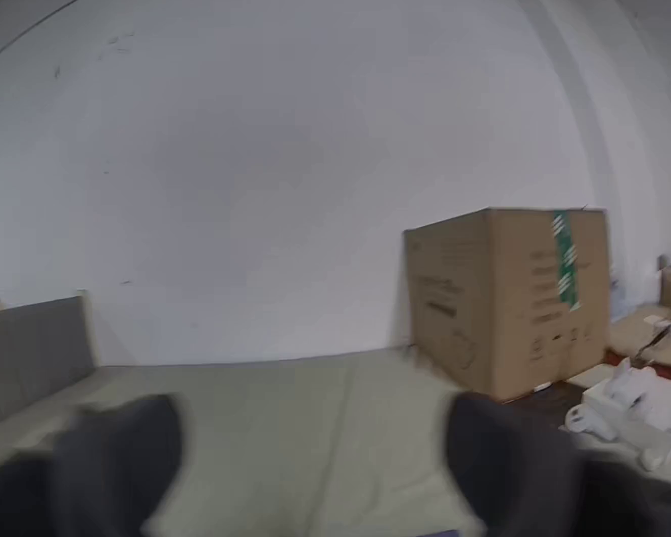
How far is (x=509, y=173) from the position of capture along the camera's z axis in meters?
1.28

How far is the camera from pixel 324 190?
46.06 inches

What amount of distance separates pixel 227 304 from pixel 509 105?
1819 millimetres

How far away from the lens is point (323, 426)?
2.080 feet

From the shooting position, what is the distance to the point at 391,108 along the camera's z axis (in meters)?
1.20

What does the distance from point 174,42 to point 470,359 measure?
195.6 cm

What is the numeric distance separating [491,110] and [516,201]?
0.51m

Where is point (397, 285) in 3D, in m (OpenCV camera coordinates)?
(0.269, 0.071, 1.217)

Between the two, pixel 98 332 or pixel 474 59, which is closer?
pixel 98 332

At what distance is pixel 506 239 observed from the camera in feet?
2.03

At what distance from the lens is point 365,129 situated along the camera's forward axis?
3.893 feet

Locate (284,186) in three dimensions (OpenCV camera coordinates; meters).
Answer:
(-0.210, -0.342, 1.149)

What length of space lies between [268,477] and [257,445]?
12.3cm

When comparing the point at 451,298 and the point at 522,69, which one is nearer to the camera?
the point at 451,298

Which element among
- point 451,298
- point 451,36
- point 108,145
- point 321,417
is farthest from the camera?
point 451,36

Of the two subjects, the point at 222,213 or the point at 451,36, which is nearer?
the point at 222,213

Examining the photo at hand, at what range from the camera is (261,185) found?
1137 mm

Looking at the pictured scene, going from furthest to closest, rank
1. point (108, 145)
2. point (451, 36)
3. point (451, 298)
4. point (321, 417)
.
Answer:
point (451, 36)
point (108, 145)
point (451, 298)
point (321, 417)

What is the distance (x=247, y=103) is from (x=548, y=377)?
1527mm

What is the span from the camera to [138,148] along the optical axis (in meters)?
1.06

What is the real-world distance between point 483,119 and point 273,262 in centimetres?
129.6

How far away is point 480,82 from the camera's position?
1261 mm

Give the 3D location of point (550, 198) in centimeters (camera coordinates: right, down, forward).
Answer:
(123.9, -39.5, 132.5)
